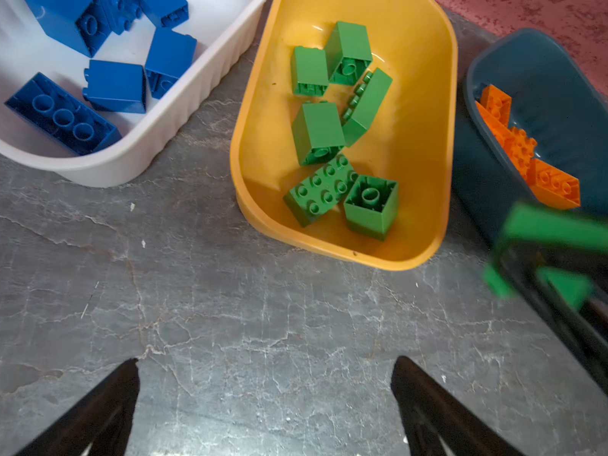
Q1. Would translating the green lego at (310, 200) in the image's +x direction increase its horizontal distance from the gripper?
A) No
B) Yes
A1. B) Yes

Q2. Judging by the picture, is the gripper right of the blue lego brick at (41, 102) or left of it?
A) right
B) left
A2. A) right

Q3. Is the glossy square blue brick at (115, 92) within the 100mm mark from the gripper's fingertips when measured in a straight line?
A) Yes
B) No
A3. B) No

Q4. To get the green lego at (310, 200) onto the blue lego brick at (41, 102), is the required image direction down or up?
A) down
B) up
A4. B) up

